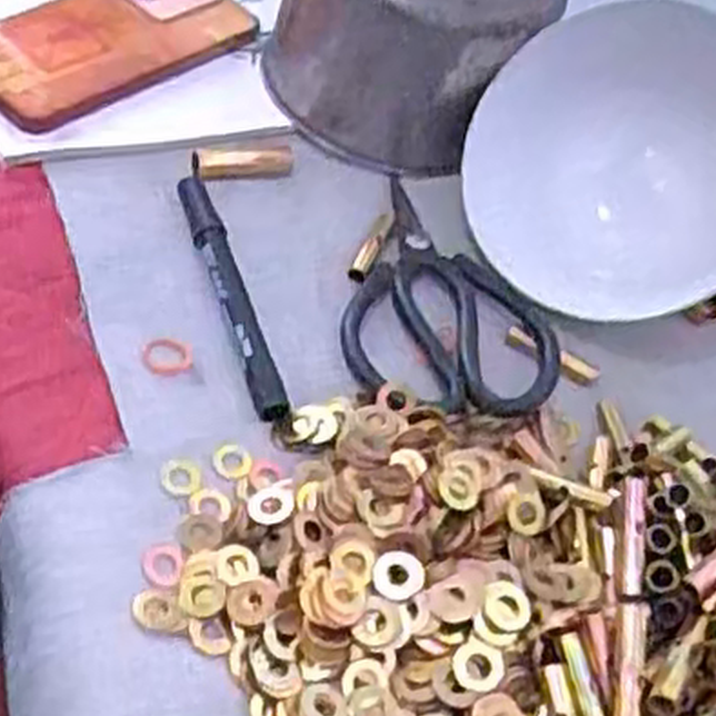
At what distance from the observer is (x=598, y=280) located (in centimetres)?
53.7

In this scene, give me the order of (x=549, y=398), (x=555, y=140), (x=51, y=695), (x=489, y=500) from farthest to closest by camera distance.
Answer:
1. (x=555, y=140)
2. (x=549, y=398)
3. (x=489, y=500)
4. (x=51, y=695)

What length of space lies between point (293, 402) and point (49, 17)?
0.246 m

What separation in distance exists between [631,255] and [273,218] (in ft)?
0.565

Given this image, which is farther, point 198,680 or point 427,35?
point 427,35

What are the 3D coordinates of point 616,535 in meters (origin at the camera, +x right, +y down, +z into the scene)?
(0.094, 0.065, 0.405)

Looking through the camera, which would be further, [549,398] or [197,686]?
[549,398]

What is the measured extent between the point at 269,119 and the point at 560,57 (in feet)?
0.471

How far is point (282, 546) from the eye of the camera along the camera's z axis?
0.384m

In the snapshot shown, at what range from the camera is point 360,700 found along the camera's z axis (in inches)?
14.29

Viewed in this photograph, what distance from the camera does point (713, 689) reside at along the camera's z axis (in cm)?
38.1

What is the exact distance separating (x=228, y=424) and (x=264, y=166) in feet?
0.505

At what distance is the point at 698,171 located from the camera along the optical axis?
50.9 cm

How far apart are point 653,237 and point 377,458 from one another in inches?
7.95

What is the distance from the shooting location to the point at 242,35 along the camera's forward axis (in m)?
0.567

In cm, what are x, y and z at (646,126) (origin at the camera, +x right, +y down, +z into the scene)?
(13.1, -10.6, 50.8)

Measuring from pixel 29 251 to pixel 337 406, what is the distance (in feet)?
0.486

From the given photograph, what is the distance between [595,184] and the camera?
52.0cm

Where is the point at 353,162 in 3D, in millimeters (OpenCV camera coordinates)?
(-3, -98, 542)

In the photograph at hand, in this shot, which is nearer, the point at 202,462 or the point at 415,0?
the point at 202,462

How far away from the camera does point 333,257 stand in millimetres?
504

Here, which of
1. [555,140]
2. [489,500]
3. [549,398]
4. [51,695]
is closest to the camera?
[51,695]

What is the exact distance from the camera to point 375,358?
0.470 meters
